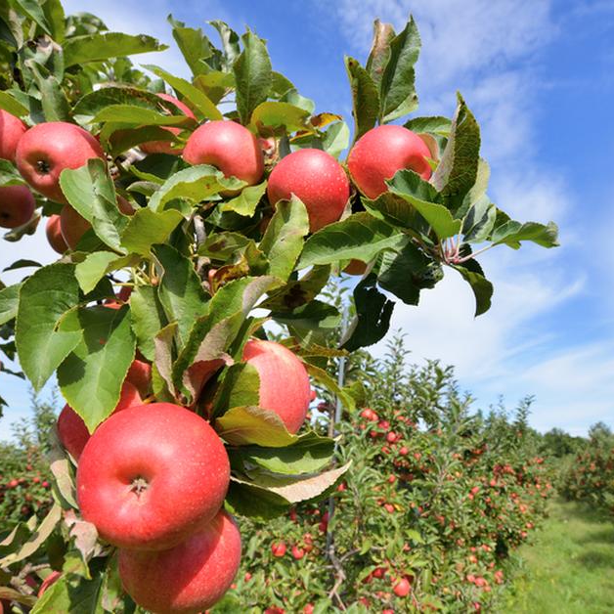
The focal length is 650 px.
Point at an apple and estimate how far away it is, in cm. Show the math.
Pixel: (153, 477)
Endpoints: (82, 516), (219, 436)
Size in the image = √((219 − 82)² + (516 − 436)²) = 159 px
Actual size ≈ 7.8 cm
Distance = focal length × actual size / size in the image = 650 × 7.8 / 159 = 31.9 cm
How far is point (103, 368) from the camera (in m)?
0.353
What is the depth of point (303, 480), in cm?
36.8
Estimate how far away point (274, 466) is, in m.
0.363
